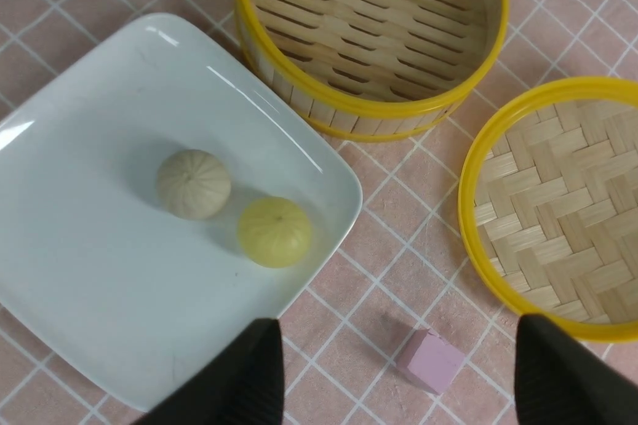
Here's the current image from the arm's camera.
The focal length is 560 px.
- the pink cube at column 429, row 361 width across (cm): 4
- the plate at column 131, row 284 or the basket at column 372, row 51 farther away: basket
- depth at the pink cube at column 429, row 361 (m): 0.42
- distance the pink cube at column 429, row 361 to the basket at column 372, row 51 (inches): 10
